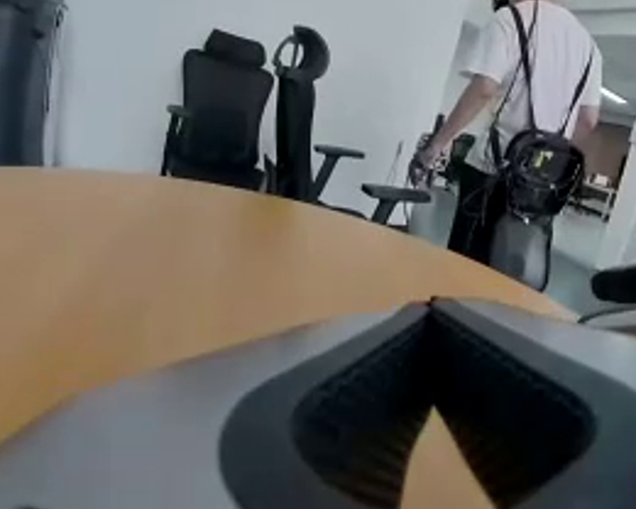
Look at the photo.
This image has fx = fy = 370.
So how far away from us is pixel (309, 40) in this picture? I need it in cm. 106.3 cm
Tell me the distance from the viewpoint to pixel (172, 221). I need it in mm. 537 mm
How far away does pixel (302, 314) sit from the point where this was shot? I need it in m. 0.406 m
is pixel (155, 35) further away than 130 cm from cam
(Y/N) Y
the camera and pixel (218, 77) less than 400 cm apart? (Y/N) Y
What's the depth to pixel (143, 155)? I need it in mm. 2087 mm
